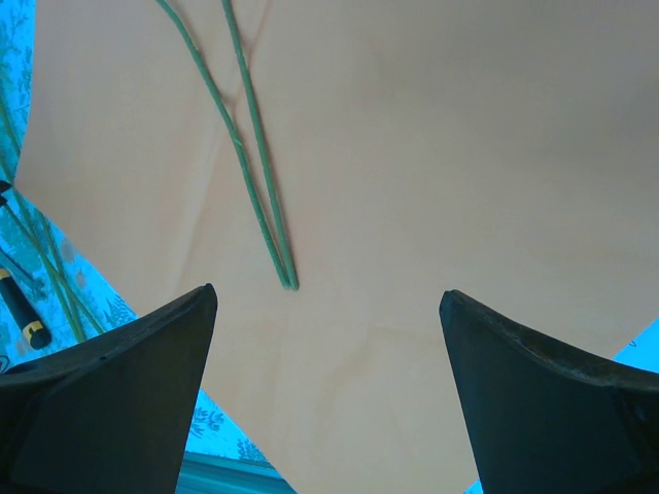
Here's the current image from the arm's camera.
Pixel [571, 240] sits 7.8 in from the camera.
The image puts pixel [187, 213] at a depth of 13.6 in.
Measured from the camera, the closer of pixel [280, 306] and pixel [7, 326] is pixel [280, 306].
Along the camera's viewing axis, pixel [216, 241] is 13.1 in out.
